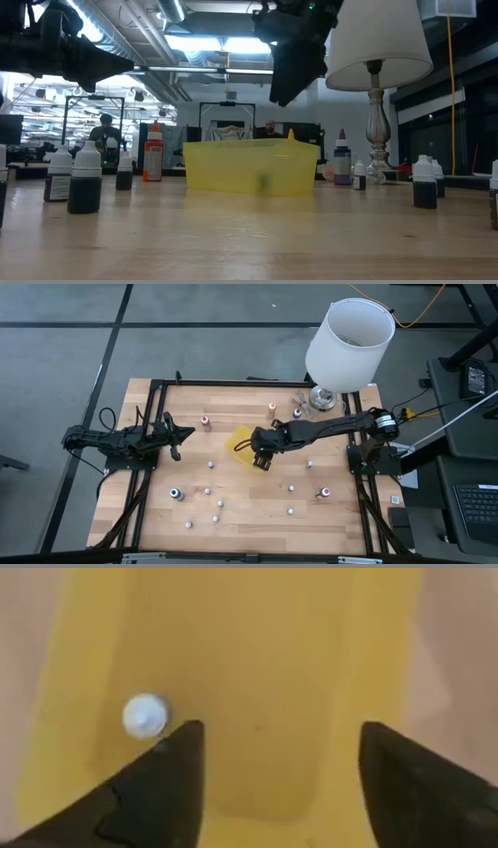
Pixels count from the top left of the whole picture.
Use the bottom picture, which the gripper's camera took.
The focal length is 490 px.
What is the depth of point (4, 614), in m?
0.228
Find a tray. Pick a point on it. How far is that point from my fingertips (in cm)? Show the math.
Where the fingertips would meet: pixel (290, 755), depth ≈ 10.9 cm
Tray: pixel (257, 595), depth ≈ 23.7 cm
Ahead = object depth − fingertip depth = 23.7 − 10.9 = 12.8 cm
Right of the fingertips ≈ -0.4 cm
Down from the fingertips ≈ -5.5 cm
Straight-line distance = √(ahead² + right² + down²) = √(12.8² + (-0.4)² + (-5.5)²) = 13.9 cm
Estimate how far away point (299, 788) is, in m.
0.232
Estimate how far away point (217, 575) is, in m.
0.237
